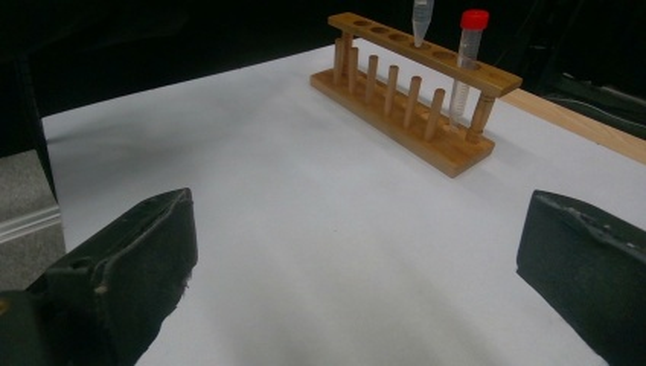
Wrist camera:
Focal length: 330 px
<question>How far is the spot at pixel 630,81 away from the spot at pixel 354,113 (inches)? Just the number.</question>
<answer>79.3</answer>
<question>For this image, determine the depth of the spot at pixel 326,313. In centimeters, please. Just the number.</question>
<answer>22.2</answer>
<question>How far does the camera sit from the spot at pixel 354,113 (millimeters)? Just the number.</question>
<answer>406</answer>
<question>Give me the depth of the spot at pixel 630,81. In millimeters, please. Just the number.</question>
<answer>1660</answer>
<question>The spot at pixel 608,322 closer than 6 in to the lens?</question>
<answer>Yes</answer>
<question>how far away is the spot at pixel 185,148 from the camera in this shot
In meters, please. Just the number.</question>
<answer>0.354</answer>
